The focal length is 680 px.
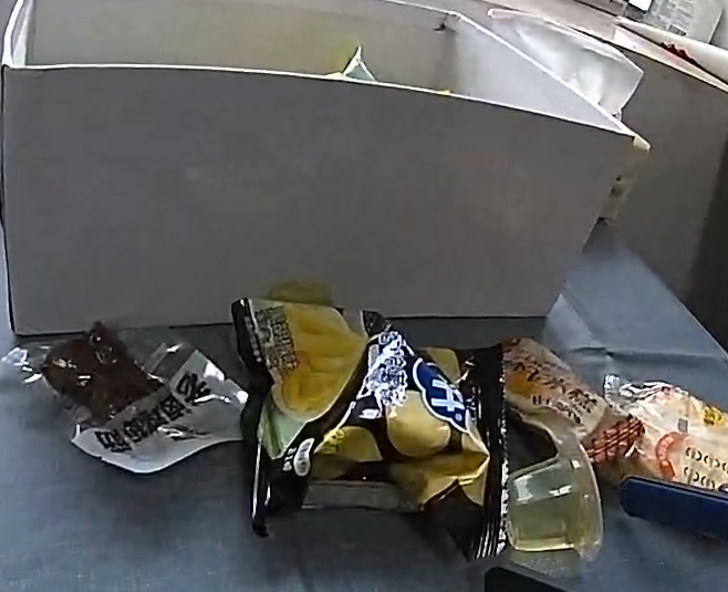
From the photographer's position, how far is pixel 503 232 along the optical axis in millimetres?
331

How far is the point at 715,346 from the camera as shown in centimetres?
42.8

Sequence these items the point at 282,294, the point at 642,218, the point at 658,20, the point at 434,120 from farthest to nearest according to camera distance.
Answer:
the point at 658,20
the point at 642,218
the point at 282,294
the point at 434,120

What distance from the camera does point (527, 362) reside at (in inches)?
12.11

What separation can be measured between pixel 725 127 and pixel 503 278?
0.514 meters

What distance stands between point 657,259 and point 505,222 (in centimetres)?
54.5

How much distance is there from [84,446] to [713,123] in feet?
2.352

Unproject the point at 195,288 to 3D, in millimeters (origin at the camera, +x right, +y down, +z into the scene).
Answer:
(-72, -4, 286)

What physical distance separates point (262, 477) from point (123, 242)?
109 mm

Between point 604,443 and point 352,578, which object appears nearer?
point 352,578

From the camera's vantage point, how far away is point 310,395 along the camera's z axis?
9.50 inches

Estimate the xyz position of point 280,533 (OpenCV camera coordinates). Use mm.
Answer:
(-29, 81, 222)

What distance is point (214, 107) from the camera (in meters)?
0.238

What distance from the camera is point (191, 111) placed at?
236 mm

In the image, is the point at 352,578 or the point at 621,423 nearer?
the point at 352,578

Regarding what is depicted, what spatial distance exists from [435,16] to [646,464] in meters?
0.336

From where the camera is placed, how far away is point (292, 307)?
0.867 ft

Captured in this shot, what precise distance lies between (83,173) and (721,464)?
0.303 metres

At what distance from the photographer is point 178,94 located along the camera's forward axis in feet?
0.754

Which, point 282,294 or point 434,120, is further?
point 282,294

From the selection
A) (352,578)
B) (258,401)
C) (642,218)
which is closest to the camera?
(352,578)

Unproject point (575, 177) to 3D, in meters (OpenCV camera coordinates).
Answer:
(0.104, -0.061, 0.324)

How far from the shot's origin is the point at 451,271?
1.097ft
